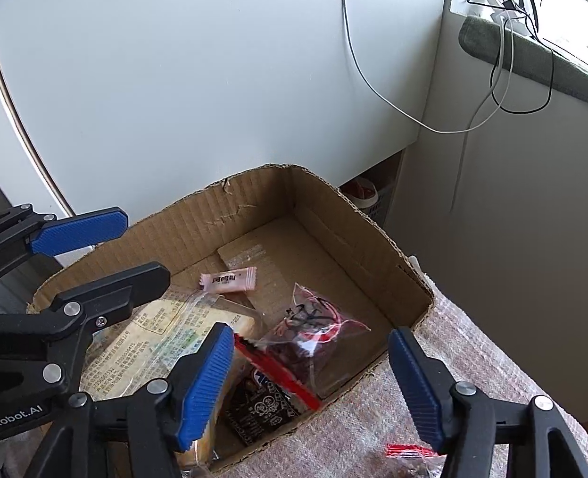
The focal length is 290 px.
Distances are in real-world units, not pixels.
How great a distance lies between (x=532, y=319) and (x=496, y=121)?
448 millimetres

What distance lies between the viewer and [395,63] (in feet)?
1.243

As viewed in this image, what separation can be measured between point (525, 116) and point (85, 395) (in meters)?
0.592

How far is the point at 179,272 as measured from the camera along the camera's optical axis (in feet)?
0.785

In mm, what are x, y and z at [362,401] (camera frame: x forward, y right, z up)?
(169, 45, -108)

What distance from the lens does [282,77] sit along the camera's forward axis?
286mm

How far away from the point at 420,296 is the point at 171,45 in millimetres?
267

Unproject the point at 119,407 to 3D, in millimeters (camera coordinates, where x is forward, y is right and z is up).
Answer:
(63, -52, -48)

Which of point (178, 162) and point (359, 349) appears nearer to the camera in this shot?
point (359, 349)

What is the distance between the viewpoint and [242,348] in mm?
147

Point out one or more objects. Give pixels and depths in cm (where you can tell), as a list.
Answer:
- cardboard box (335, 207): 21.2 cm
- dark packet (260, 410): 15.0 cm
- red-and-clear snack bag (307, 330)
- wrapped bread loaf (152, 339): 14.0 cm
- pink snack bar (228, 280): 22.5 cm

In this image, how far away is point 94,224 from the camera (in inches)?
5.02

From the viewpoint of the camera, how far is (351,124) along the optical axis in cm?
41.2

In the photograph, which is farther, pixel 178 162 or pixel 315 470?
pixel 178 162

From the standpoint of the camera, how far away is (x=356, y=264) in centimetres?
21.9

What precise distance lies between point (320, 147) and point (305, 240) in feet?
0.651

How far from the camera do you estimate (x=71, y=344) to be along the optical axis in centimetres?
7.1

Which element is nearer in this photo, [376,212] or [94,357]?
[94,357]
